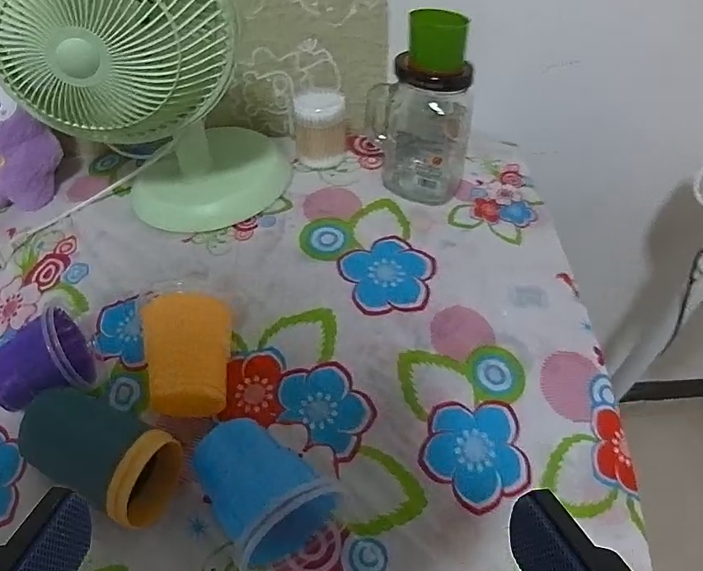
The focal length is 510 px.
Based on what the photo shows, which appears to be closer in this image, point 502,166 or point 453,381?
point 453,381

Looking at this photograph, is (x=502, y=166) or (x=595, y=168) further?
(x=595, y=168)

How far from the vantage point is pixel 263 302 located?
1.375 ft

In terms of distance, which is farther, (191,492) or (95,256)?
(95,256)

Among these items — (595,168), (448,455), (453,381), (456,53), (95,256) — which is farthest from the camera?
(595,168)

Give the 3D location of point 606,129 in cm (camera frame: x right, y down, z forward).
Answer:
(34.3, -21.6, 60.0)

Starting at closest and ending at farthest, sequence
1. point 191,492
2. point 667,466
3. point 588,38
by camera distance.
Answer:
1. point 191,492
2. point 588,38
3. point 667,466

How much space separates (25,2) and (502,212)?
1.516ft

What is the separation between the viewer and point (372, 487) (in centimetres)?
31.3

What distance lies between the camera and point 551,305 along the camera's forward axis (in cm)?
42.3

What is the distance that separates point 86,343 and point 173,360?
11.4 centimetres

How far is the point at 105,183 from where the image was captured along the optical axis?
0.543m

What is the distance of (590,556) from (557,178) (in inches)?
26.16

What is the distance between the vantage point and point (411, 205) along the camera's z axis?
1.663 ft

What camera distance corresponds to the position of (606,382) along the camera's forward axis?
372 millimetres

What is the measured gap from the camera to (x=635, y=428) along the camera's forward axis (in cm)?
112.9

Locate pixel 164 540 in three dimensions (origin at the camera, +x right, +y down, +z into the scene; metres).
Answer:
(-0.119, 0.164, 0.281)

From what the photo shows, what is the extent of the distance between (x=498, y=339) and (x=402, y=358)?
8.2 centimetres

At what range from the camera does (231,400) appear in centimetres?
35.5

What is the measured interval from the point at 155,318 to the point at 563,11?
534mm

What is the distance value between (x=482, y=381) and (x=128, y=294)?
311mm

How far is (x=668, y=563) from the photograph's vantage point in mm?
896

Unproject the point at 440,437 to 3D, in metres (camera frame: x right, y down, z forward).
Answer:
(0.063, 0.104, 0.339)
